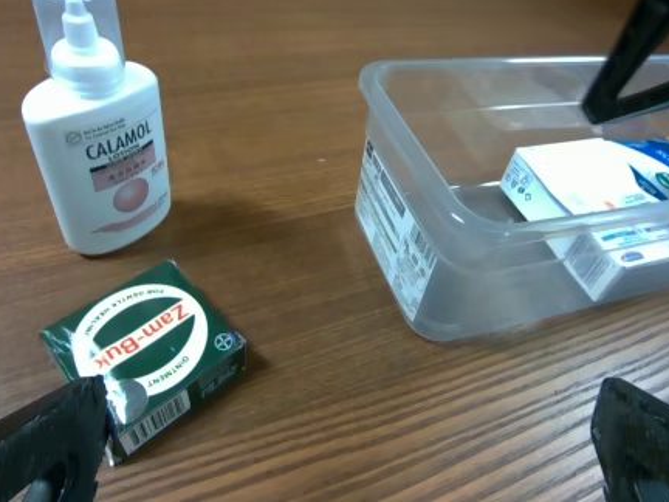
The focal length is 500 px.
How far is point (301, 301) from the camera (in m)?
0.273
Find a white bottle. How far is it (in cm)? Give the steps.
Pixel: (93, 121)
Endpoints: (26, 128), (157, 84)
Apparent span = √((157 − 26)² + (128 − 84)²) = 138 px
Real span ≈ 5.8 cm
Depth = focal length × real span / apparent span = 500 × 5.8 / 138 = 21.0 cm
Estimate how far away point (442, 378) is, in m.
0.254
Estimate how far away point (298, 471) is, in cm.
21.2
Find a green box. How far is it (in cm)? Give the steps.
Pixel: (152, 338)
Endpoints: (113, 290), (185, 414)
Apparent span = √((185 − 113)² + (414 − 290)²) = 143 px
Real span ≈ 6.5 cm
Depth = focal length × real span / apparent span = 500 × 6.5 / 143 = 22.7 cm
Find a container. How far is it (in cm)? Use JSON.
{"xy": [479, 278], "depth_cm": 22.5}
